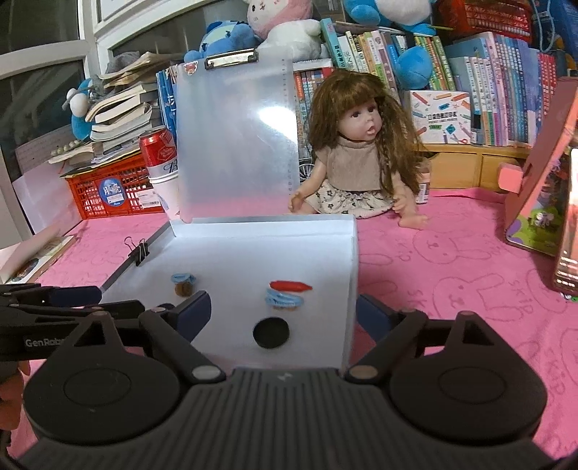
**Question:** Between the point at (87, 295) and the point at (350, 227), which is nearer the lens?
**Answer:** point at (87, 295)

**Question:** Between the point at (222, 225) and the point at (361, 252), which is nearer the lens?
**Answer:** point at (361, 252)

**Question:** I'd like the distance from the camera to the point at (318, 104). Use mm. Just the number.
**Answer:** 347

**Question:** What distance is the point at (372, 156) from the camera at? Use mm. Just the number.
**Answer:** 375

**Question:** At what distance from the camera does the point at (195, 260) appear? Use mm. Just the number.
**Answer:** 363

